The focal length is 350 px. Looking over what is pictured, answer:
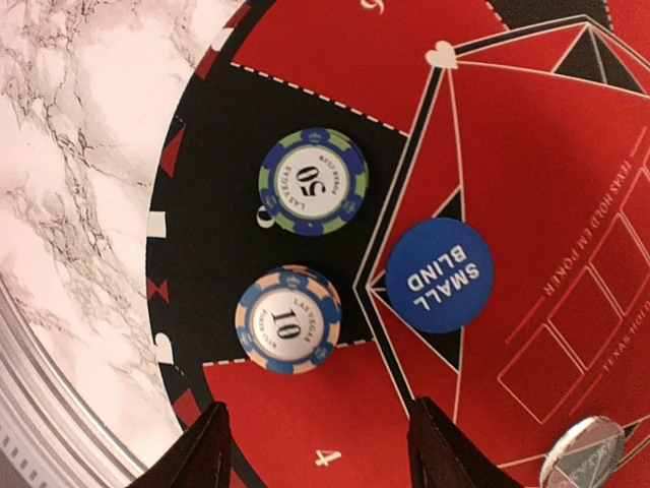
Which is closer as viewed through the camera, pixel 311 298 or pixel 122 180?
pixel 311 298

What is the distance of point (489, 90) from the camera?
141 mm

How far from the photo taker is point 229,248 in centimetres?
14.7

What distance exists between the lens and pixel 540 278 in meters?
0.140

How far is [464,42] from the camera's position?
0.463 feet

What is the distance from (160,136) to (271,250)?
7.7 cm

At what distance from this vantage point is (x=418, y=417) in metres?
0.086

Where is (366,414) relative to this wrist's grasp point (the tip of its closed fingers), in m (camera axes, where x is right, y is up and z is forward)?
(0.021, -0.026, 0.051)

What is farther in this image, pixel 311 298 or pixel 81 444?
pixel 81 444

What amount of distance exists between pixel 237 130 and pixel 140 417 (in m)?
0.152

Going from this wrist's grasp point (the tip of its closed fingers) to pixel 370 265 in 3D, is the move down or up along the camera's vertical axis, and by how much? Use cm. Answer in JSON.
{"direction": "up", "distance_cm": 4.2}

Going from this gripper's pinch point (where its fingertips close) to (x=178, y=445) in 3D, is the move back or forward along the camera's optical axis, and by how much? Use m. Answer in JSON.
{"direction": "back", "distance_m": 0.026}

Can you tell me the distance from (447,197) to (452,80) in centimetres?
5.6

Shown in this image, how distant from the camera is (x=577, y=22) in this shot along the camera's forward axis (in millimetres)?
137

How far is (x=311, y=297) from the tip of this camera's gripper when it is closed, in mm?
47

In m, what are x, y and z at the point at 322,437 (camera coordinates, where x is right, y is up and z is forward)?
(0.003, -0.090, 0.145)

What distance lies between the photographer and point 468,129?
142 mm

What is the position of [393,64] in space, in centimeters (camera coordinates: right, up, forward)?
(3.5, 8.0, 14.3)

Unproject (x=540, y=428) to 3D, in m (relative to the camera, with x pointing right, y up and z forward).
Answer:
(0.118, -0.098, 0.140)

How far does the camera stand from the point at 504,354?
141mm

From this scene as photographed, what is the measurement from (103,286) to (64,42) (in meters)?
0.155

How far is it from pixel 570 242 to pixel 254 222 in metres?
0.149

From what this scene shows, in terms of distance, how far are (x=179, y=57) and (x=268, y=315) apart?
0.132 metres

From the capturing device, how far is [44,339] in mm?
155
